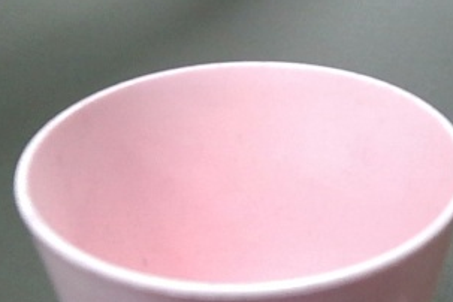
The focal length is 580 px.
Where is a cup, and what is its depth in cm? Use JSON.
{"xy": [239, 223], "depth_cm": 14.5}
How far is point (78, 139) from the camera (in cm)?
10.8
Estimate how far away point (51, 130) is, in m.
0.10
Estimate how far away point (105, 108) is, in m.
0.11
